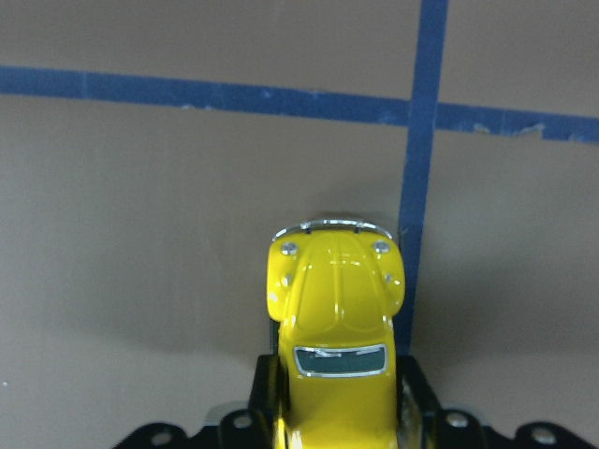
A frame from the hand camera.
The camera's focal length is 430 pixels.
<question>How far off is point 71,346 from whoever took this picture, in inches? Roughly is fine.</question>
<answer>7 in</answer>
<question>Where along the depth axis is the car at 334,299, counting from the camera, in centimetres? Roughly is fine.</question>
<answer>14 cm</answer>
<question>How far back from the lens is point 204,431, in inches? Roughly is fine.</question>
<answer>5 in</answer>
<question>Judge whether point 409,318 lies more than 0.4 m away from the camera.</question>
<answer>no</answer>
